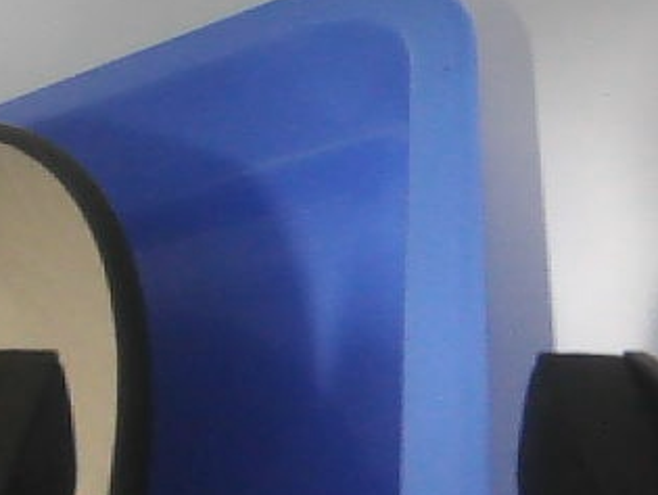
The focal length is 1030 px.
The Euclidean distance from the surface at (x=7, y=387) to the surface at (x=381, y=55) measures 6 inches.
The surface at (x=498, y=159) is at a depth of 9 inches.
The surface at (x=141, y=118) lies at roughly 10 inches from the camera.
